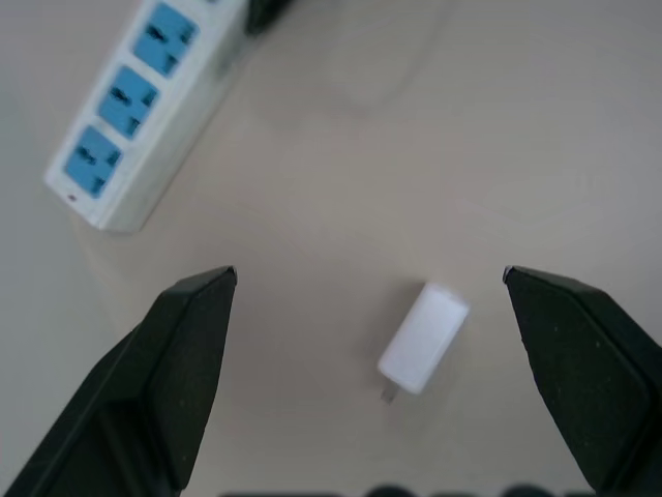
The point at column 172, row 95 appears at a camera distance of 8.9 inches.
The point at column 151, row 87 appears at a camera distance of 9.0 inches.
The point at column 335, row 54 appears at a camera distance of 8.9 inches.
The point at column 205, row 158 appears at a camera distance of 10.0 inches.
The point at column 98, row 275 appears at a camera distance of 11.1 inches.
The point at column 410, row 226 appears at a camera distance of 8.4 inches.
